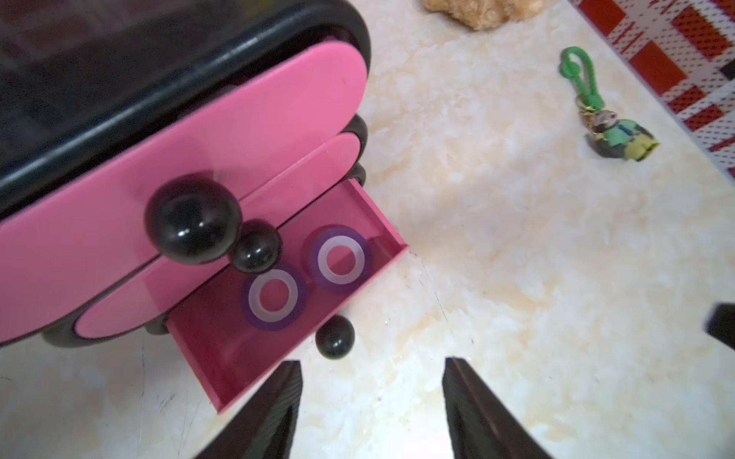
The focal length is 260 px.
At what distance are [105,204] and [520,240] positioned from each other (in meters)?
0.288

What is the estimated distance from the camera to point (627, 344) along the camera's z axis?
233 millimetres

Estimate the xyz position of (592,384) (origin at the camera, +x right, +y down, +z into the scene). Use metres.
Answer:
(0.194, 0.129, 0.224)

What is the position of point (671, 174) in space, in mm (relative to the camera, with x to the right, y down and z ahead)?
(326, -52, 278)

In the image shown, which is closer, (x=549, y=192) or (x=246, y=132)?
(x=246, y=132)

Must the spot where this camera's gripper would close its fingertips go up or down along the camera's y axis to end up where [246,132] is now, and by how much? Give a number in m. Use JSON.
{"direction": "up", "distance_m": 0.081}

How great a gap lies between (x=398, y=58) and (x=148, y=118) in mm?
294

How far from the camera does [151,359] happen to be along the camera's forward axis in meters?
0.215

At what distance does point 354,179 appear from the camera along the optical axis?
21.4 centimetres

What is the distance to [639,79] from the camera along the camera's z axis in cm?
31.6

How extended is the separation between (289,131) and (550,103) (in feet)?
1.049

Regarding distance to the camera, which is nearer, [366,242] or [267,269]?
[267,269]

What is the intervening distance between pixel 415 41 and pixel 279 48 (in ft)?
0.940

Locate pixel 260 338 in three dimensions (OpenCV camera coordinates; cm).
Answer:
(-8.8, 8.5, 20.8)

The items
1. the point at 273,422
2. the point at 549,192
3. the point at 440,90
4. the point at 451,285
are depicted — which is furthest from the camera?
the point at 440,90

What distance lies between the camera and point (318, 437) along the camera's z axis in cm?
20.6

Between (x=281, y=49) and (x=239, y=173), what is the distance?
47 millimetres

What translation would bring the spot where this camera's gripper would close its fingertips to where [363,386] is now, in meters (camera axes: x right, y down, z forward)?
(-0.006, 0.076, 0.121)

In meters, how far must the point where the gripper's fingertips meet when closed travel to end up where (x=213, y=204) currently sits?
0.078

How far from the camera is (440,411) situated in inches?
8.44

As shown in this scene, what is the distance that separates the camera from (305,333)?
193mm

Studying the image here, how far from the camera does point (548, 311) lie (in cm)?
23.8

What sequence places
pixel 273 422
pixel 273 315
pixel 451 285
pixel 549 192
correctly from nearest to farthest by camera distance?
pixel 273 422 → pixel 273 315 → pixel 451 285 → pixel 549 192

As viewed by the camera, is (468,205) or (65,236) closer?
(65,236)

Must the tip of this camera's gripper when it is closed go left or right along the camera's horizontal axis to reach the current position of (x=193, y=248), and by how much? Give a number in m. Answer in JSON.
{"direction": "left", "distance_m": 0.058}

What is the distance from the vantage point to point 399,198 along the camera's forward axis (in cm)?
25.8

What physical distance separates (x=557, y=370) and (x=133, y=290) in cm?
31.0
